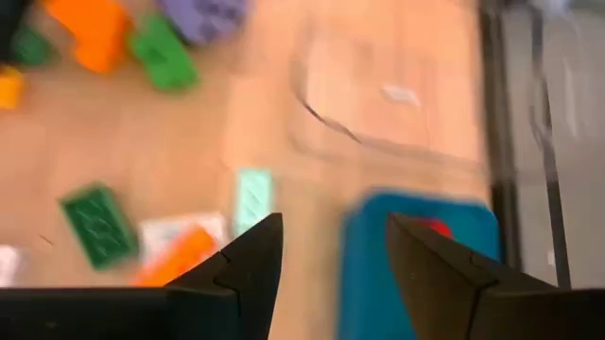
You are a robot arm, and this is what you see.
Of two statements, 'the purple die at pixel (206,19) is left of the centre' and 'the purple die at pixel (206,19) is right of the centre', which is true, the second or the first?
the first

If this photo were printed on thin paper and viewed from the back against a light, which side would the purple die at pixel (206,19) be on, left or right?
right

